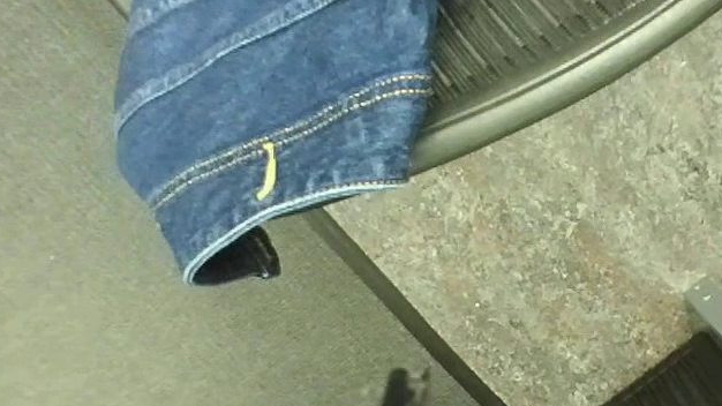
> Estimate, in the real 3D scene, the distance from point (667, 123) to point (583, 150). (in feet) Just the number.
0.5
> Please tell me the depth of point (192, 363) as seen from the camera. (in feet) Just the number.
4.7
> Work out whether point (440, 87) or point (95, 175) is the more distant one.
point (95, 175)
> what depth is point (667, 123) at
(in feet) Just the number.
4.3
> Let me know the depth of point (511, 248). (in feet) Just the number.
4.6
